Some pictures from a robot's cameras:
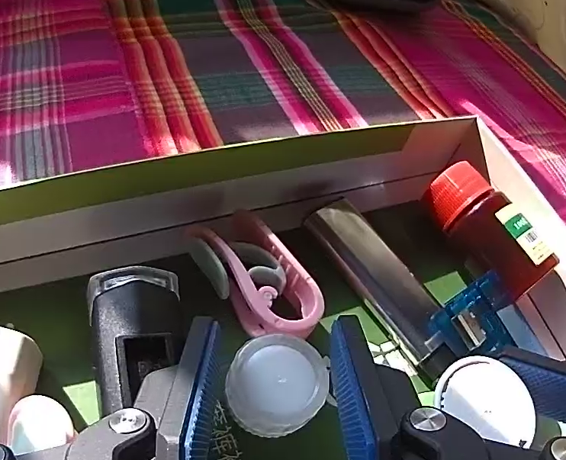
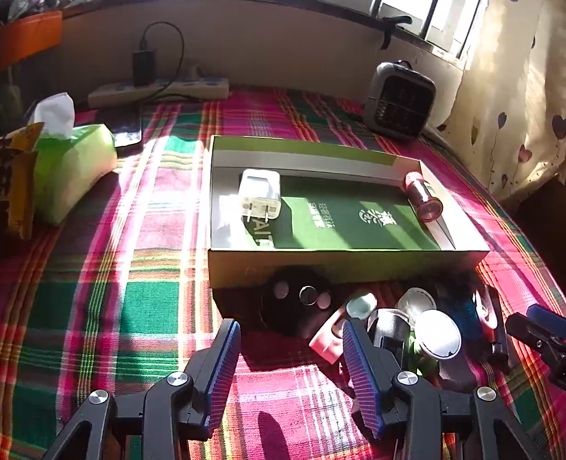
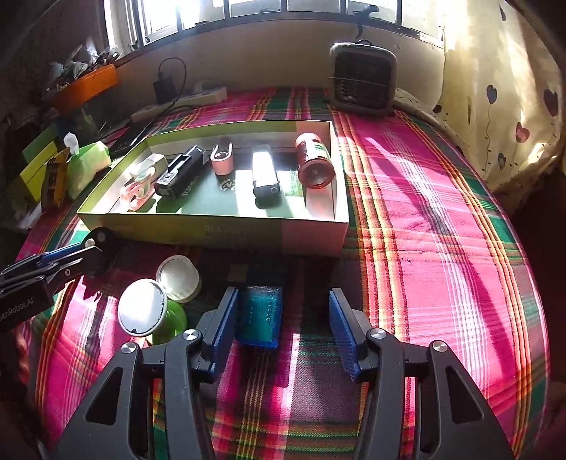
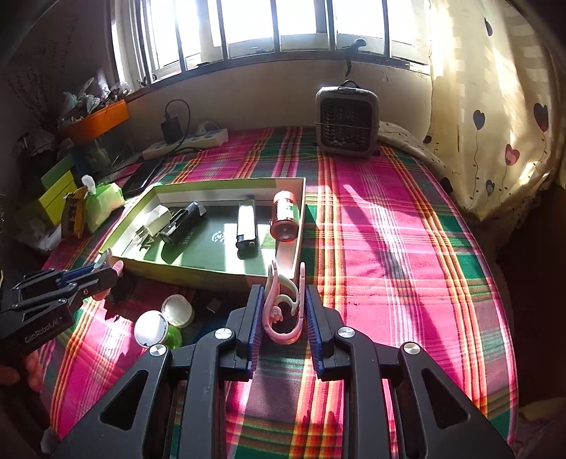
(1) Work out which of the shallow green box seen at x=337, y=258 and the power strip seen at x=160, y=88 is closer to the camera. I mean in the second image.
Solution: shallow green box
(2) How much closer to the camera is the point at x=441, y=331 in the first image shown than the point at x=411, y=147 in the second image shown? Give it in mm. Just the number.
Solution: 299
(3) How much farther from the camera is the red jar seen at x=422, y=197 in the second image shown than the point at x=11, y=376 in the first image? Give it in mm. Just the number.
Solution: 153
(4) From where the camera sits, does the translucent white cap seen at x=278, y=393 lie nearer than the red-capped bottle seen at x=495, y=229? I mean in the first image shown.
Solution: yes
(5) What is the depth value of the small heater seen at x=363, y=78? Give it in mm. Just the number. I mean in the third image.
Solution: 268
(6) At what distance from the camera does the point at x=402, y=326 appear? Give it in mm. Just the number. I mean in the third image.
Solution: 109
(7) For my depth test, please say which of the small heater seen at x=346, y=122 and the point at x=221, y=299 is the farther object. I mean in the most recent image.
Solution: small heater seen at x=346, y=122
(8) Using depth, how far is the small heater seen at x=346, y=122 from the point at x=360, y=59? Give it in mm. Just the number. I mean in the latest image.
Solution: 243
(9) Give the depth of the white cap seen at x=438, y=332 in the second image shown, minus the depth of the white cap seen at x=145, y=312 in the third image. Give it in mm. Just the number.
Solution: 43
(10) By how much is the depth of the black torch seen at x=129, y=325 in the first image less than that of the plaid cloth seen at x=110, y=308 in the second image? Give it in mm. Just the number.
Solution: 24
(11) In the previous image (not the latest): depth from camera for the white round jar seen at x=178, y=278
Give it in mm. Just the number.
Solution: 121
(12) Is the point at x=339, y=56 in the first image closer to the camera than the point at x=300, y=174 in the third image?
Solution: no
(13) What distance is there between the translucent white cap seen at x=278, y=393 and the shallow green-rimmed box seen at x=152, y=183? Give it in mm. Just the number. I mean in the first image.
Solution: 73
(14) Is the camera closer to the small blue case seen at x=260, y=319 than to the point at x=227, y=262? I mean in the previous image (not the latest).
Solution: yes
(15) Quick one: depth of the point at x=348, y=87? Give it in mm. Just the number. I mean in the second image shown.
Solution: 558
